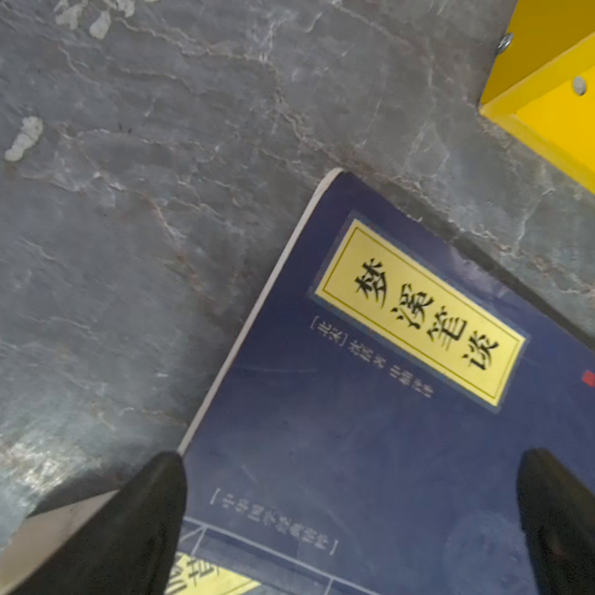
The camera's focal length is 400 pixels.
Q: Swinging the camera right or left: which one points it more at the book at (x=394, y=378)?
1: right
2: left
A: 1
Q: Between saying the book is on the photo's right and saying it is on the photo's left, which is the mistake, the second or the first?
1: the second
2: the first
A: 1
